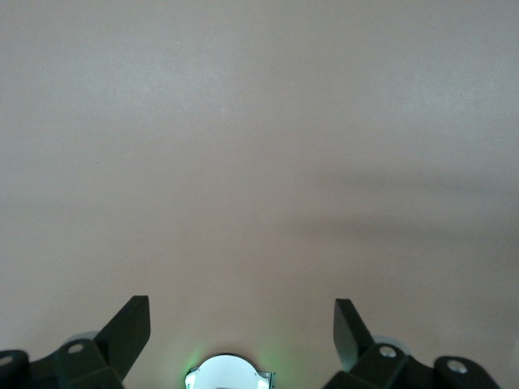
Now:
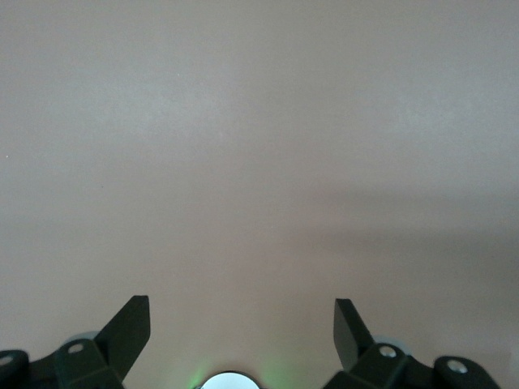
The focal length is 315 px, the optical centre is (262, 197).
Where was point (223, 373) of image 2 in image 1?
[219, 355]
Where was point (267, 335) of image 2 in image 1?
[265, 318]
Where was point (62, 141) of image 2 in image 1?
[54, 112]
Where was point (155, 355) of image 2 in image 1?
[151, 335]
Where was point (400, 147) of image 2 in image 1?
[413, 128]
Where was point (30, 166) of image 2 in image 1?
[20, 138]
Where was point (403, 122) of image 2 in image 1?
[418, 102]
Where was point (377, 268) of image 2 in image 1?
[382, 255]
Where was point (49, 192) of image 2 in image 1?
[41, 166]
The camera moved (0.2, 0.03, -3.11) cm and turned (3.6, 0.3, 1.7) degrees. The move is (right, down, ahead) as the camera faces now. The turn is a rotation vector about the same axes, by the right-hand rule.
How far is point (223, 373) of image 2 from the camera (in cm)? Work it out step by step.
In image 1: (219, 355)
Lens distortion: small
Corrected for the turn = (219, 355) rotated by (-3.6, -0.3, -1.7) degrees = (221, 382)
Disparity in y = 382 − 373 = 9 px, too small to triangulate
Depth ≈ 70.5 cm
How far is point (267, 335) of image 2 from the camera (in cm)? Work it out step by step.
In image 1: (265, 318)
Lens distortion: small
Corrected for the turn = (265, 318) rotated by (-3.6, -0.3, -1.7) degrees = (267, 341)
Disparity in y = 341 − 335 = 6 px, too small to triangulate
Depth ≈ 68.8 cm
